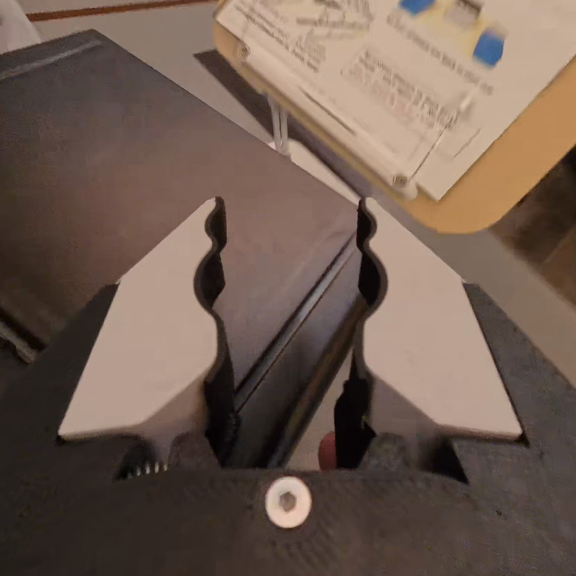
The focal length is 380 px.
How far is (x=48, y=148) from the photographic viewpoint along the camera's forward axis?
0.185m

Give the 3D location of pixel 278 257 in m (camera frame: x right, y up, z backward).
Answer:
(-0.005, 0.017, -0.186)

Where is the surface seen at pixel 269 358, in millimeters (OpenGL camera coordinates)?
(-7, -27, -163)

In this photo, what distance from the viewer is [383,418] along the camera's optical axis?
0.075 m

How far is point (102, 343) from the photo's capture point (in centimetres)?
7.8

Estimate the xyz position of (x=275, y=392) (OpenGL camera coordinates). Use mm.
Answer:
(-5, -39, -158)

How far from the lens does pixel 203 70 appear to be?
580 millimetres

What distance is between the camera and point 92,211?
175mm

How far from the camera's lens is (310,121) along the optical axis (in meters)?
0.332

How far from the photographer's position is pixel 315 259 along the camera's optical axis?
0.191m

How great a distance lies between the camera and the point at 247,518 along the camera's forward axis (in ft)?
0.172

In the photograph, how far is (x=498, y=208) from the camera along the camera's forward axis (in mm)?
298
